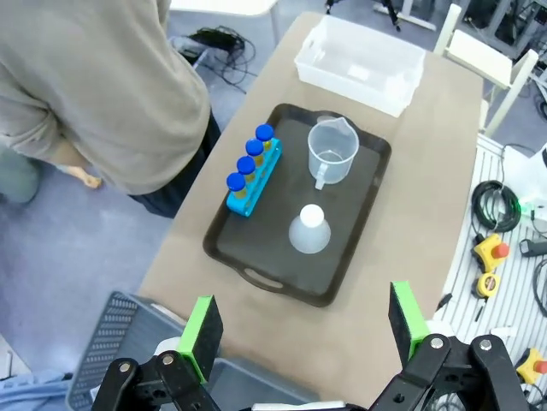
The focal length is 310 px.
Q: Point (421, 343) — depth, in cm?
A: I'd estimate 9.1 cm.
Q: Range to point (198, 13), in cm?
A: 211.7 cm or so.
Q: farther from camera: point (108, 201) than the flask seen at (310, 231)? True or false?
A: true
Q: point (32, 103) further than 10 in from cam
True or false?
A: true
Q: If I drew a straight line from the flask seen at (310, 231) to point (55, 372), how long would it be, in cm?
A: Best guess: 165.1 cm.
